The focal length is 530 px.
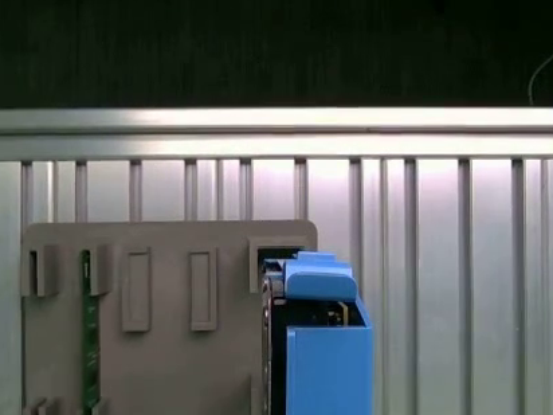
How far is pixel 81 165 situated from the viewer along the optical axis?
0.384 m

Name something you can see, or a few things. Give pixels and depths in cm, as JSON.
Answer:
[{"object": "tray", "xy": [167, 357], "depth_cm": 36.8}, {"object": "green memory stick", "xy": [89, 347], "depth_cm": 35.2}, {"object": "disk", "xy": [326, 357], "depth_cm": 11.5}]

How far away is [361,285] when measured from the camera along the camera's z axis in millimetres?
382

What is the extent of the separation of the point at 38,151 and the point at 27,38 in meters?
0.961

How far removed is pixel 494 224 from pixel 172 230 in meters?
0.233

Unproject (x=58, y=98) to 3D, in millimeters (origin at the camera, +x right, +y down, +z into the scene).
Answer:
(-487, -242, 1188)

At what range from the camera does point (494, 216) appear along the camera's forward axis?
388 mm

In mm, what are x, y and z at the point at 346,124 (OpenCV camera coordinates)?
(51, -60, 387)

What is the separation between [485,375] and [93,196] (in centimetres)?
31.3

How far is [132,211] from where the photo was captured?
38.2 cm

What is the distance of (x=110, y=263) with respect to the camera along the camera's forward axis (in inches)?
14.42

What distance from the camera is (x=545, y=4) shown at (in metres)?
1.234

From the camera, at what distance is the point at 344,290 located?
0.415ft

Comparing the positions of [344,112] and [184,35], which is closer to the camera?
[344,112]

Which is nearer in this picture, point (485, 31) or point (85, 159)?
point (85, 159)

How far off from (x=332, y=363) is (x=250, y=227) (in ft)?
0.862

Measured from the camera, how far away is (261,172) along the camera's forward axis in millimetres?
385
